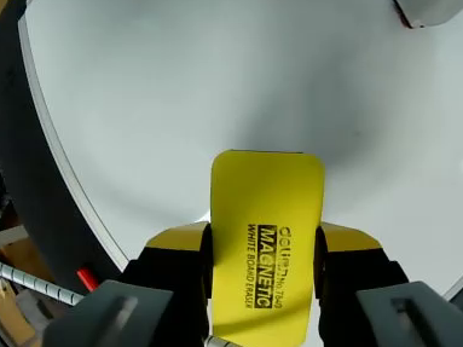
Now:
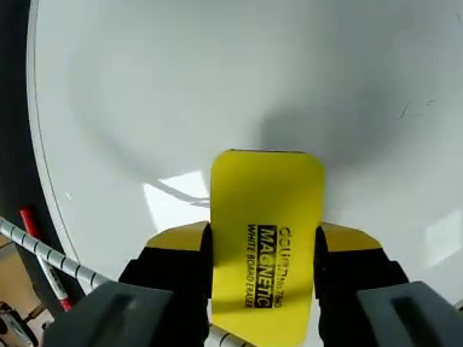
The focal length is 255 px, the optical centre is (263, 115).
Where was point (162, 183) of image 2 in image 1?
hidden
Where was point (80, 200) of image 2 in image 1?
[142, 224]
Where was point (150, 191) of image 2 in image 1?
hidden
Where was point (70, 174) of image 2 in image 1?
[122, 201]
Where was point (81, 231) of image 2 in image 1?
hidden
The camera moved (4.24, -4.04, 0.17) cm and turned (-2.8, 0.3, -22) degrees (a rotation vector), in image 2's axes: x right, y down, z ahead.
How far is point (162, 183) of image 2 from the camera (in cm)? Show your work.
Same point in image 1: hidden, so can't triangulate
Estimated depth ≈ 18.1 cm
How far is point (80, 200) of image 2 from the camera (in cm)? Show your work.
Same point in image 1: (142, 224)
Lens distortion: too large to triangulate
Estimated depth ≈ 17.9 cm
